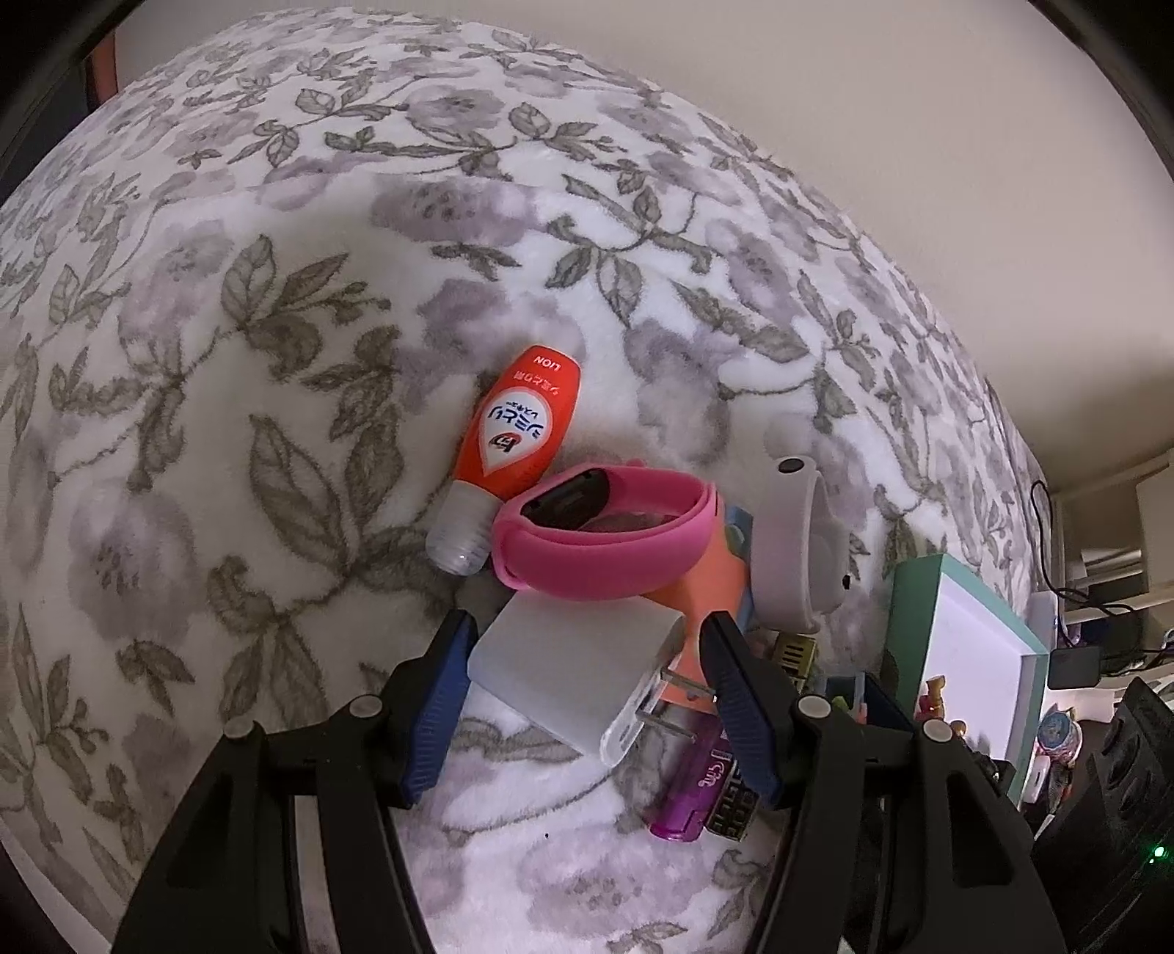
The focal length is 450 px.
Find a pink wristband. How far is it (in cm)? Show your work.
Location: (544, 551)
Edges: (492, 528), (710, 536)
Apparent size = √((710 − 492)² + (536 − 528)²) = 218 px
Real size ≈ 5.4 cm
Depth = focal length × real size / apparent size = 450 × 5.4 / 218 = 11.1 cm
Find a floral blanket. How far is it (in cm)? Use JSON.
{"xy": [271, 276], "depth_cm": 12.9}
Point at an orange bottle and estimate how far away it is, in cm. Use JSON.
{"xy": [515, 432], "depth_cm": 12.9}
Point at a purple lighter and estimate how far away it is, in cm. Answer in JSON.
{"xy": [698, 780], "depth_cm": 13.0}
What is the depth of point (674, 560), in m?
0.106
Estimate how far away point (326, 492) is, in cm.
12.3
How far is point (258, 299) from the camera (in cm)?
12.6
